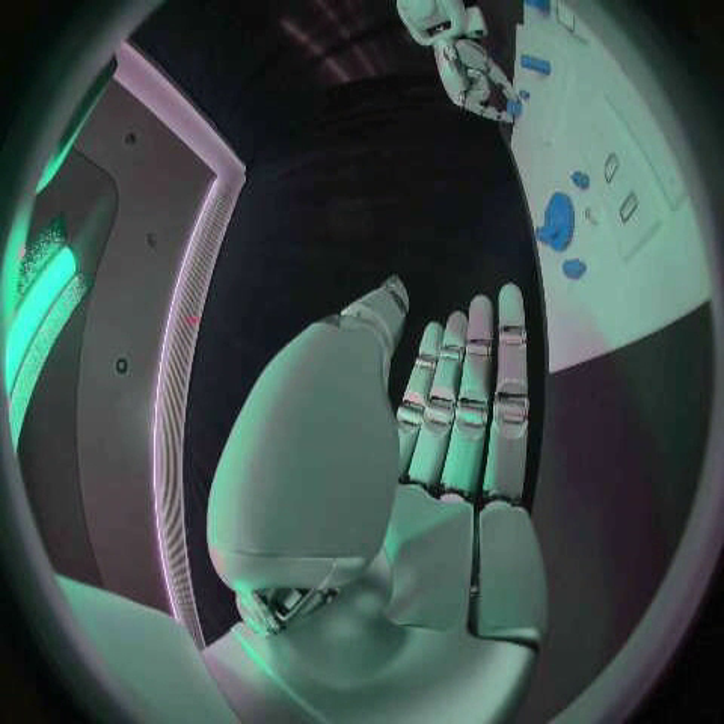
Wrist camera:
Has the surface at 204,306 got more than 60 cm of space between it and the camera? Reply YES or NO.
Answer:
YES.
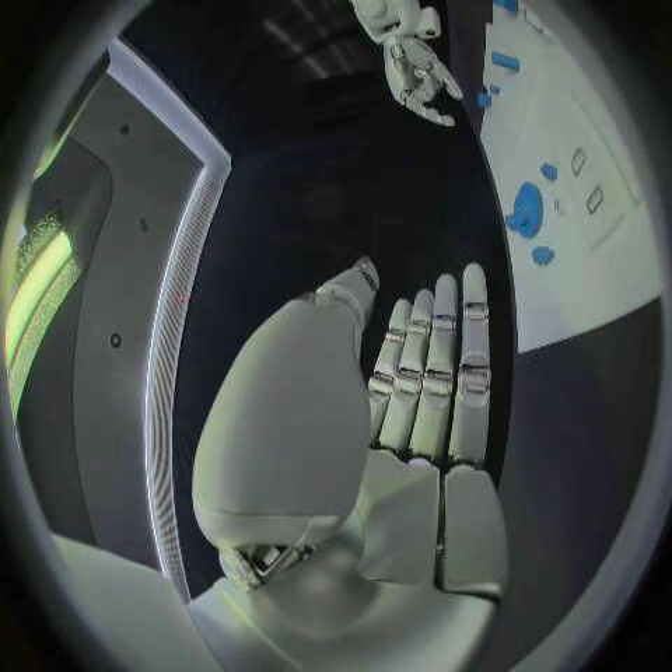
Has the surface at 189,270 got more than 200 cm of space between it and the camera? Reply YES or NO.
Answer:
NO.
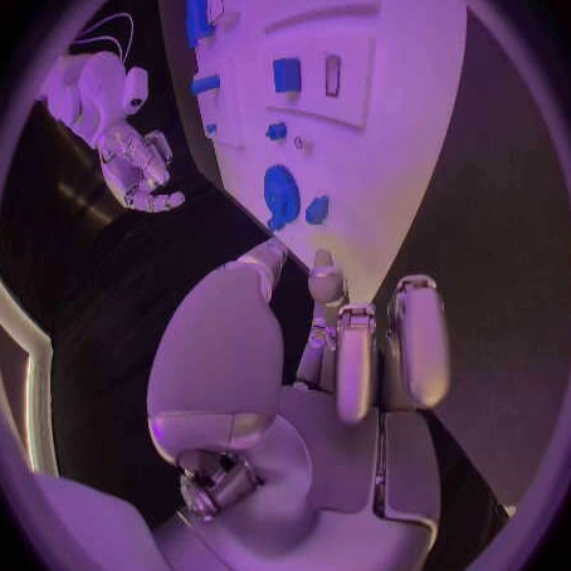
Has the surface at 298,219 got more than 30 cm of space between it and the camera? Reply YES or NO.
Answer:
NO.
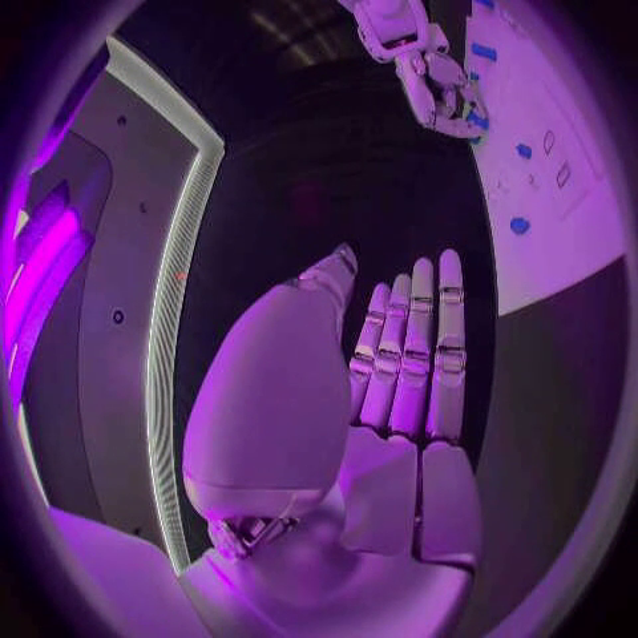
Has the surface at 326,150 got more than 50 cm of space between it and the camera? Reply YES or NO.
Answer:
YES.
